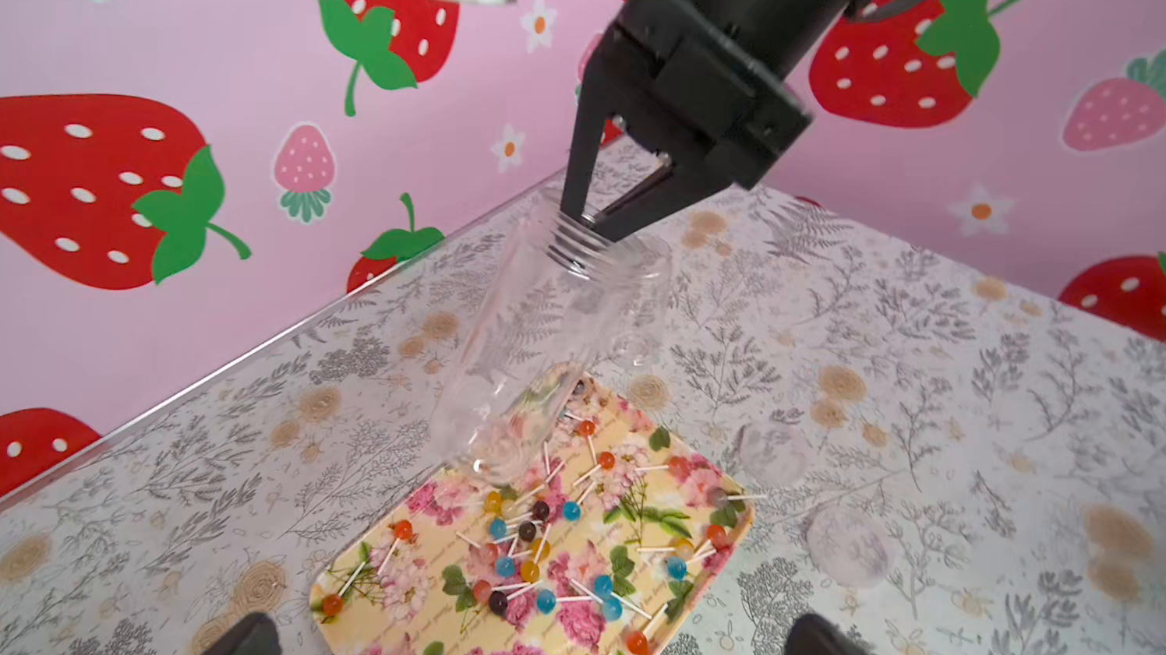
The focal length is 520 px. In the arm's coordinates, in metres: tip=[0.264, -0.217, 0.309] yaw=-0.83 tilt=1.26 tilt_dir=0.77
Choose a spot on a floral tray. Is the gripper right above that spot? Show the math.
Floral tray: at (423, 645)
Where the gripper would land: below the picture
Offset right in the picture ≈ -0.106 m
Offset up in the picture ≈ 0.087 m
Picture right, in the arm's axes = (cos(yaw), sin(yaw)) = (cos(-0.83), sin(-0.83)) = (0.675, -0.738)
Picture up, in the arm's axes = (-sin(yaw), cos(yaw)) = (0.738, 0.675)
Move = offset right * picture right + offset up * picture up = -0.106 * (0.675, -0.738) + 0.087 * (0.738, 0.675) = (-0.007, 0.137) m
New position = tip + move = (0.264, -0.217) + (-0.007, 0.137) = (0.257, -0.080) m
Length of the move = sqrt((-0.007)^2 + 0.137^2) = 0.137 m
Lined up (within 0.02 m)? 0.137 >= 0.02, so no
